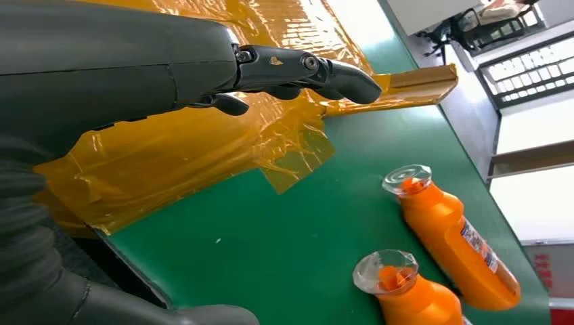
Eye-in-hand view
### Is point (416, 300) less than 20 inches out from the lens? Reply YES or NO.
YES

